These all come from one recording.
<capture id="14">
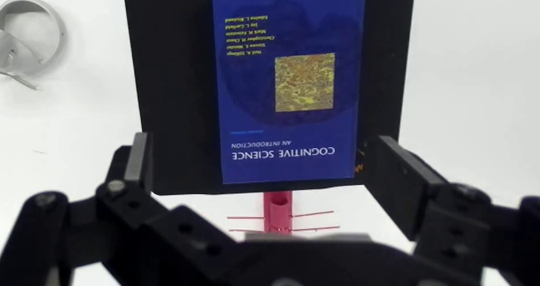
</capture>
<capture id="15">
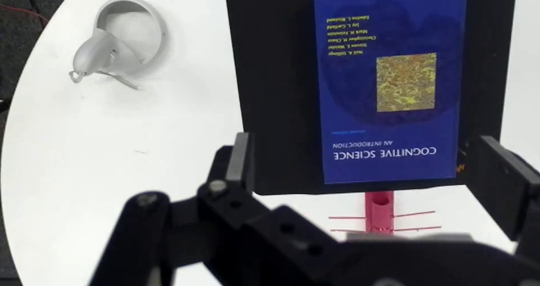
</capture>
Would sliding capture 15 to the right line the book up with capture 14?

no

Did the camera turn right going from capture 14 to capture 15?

no

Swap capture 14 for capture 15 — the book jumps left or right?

right

